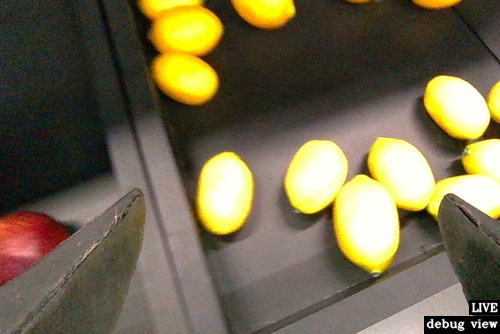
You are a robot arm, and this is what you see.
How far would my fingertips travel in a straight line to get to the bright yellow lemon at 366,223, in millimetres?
229 millimeters
